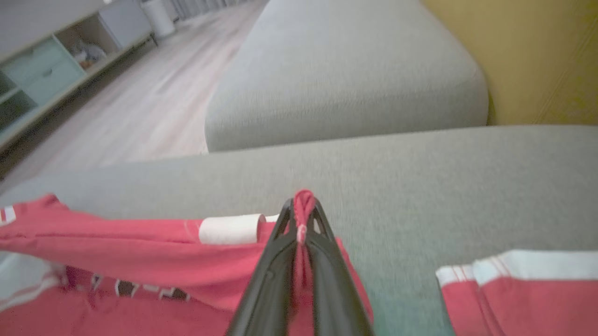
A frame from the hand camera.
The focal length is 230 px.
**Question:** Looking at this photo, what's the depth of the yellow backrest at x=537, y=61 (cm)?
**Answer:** 30.2 centimeters

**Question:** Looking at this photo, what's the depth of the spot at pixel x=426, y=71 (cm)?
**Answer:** 38.1 centimeters

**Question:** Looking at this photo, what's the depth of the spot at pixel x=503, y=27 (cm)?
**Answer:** 35.7 centimeters

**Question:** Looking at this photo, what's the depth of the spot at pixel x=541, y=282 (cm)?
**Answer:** 11.5 centimeters

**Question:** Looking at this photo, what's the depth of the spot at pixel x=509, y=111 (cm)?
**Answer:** 36.6 centimeters

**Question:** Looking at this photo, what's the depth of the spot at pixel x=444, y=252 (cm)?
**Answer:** 16.6 centimeters

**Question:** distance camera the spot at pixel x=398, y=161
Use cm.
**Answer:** 24.2 centimeters

